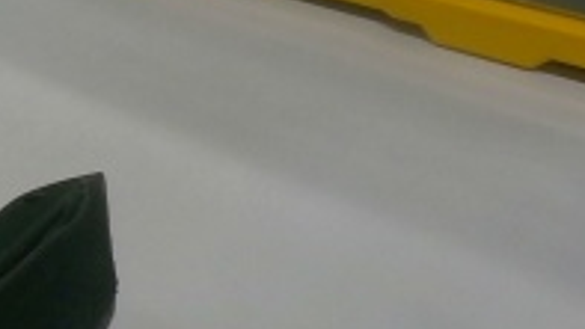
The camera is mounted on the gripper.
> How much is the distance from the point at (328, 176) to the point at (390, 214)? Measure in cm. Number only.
3.1
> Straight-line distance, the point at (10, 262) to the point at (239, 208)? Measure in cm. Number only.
16.4
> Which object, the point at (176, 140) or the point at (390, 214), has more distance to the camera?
point at (176, 140)
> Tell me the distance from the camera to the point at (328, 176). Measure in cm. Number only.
24.5
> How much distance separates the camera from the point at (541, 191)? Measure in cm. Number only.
23.2
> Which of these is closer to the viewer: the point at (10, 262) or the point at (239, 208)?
point at (10, 262)
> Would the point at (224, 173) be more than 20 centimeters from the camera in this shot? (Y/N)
Y
